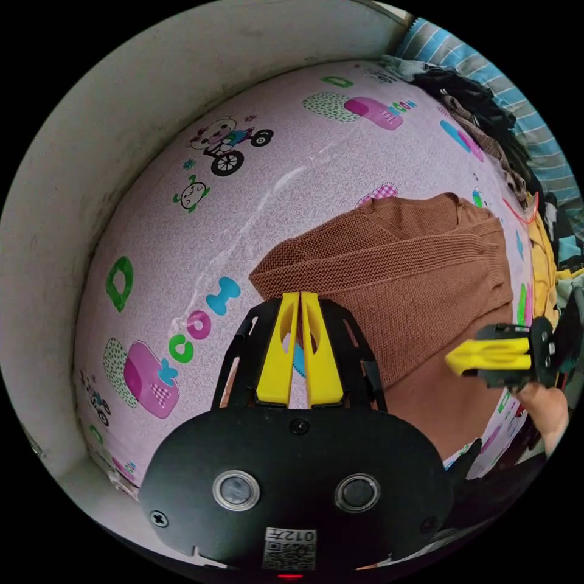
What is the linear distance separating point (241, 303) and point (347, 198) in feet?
0.66

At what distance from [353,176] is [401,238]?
0.12m

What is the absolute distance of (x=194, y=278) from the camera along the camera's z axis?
20.9 cm

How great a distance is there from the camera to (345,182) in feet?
0.69

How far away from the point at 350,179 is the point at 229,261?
209 mm

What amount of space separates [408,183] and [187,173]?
1.226ft

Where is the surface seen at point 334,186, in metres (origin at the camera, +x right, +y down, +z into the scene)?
(0.057, -0.158, 0.209)

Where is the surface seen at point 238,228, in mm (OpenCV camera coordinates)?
(-74, -92, 209)

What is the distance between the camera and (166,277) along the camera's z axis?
0.688ft

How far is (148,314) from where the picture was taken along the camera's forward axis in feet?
0.69

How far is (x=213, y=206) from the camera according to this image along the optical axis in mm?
210

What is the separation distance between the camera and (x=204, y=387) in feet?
0.69

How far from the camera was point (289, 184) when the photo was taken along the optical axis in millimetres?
209

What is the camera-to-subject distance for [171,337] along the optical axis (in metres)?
0.21

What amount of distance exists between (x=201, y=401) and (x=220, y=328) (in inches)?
5.03

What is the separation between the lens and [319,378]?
0.07m

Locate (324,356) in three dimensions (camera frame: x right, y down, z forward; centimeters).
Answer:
(1.4, 2.8, 7.8)

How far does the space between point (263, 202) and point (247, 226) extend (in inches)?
1.55
